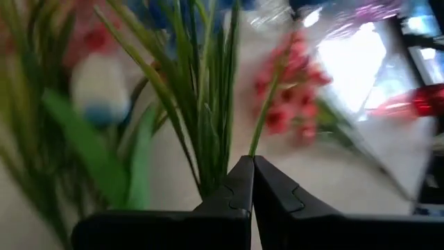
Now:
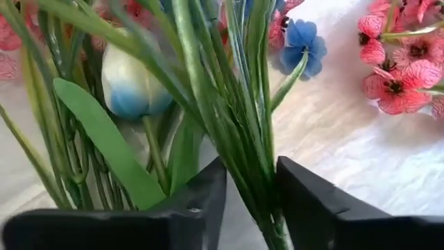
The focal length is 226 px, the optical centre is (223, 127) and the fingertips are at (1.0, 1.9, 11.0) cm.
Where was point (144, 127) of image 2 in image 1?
[106, 134]
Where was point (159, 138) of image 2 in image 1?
[117, 142]
